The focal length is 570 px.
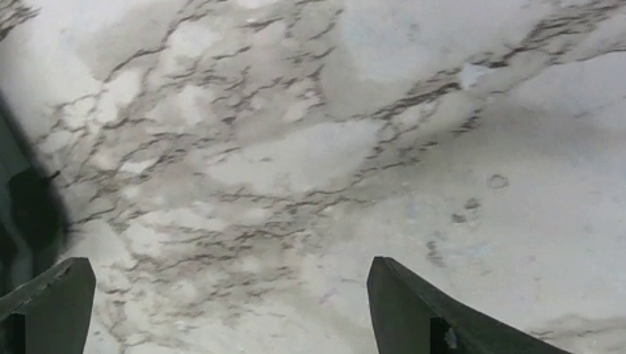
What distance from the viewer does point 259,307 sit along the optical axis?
0.833 feet

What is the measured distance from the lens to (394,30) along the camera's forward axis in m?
0.196

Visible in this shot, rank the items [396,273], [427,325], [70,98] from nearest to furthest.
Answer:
[427,325] → [396,273] → [70,98]

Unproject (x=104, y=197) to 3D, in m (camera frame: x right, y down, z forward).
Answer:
(-0.102, 0.010, 0.268)

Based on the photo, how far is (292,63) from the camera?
21.2 centimetres

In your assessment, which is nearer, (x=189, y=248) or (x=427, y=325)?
(x=427, y=325)

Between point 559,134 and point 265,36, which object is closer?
point 559,134

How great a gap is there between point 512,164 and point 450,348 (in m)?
0.120

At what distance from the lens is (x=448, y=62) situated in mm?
193

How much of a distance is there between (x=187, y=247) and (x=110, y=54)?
3.63 inches

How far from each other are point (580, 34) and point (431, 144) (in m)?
0.055

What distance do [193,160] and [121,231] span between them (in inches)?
2.40

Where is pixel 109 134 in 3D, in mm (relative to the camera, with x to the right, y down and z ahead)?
(-93, -20, 254)

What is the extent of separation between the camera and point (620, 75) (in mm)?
178

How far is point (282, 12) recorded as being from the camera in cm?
20.7

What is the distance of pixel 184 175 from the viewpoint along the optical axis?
0.246 meters

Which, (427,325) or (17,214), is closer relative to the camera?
(427,325)

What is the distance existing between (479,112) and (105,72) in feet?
0.510

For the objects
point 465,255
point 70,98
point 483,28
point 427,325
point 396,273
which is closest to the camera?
point 427,325

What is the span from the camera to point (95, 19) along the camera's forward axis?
0.237 m

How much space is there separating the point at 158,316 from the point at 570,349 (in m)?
0.184

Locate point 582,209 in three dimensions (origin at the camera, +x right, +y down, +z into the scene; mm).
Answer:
(86, 11, 193)

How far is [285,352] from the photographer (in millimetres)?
257
